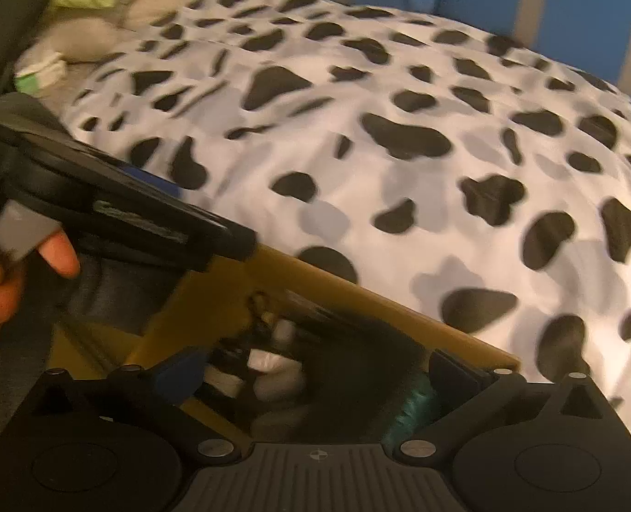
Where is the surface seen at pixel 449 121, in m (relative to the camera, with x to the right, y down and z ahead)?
(0.157, -0.160, 0.364)

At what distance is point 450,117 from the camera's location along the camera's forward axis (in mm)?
368

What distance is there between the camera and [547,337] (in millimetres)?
240

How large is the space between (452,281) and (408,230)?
0.059 meters

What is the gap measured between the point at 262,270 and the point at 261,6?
0.696 meters

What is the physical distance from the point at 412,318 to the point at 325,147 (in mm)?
194

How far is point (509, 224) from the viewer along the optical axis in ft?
0.900

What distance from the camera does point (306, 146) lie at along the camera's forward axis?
341mm

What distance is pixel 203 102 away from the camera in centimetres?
39.9

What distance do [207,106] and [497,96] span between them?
1.289ft

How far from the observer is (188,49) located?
0.506 metres

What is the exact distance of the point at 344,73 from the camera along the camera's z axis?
1.430 feet

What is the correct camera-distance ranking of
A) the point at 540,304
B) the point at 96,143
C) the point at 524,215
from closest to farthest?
1. the point at 540,304
2. the point at 524,215
3. the point at 96,143

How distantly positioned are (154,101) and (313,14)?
40.5cm

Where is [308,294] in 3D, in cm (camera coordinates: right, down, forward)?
(-0.6, 3.2, 29.0)

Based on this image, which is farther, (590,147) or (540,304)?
(590,147)

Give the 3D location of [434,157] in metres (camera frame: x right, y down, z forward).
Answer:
(0.120, -0.100, 0.324)

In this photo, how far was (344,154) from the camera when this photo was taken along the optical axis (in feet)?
1.079

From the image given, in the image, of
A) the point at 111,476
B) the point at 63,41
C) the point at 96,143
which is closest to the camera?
the point at 111,476

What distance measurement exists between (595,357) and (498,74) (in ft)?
1.420

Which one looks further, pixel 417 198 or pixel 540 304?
pixel 417 198

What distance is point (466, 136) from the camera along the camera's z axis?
1.134ft

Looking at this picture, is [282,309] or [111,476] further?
[282,309]
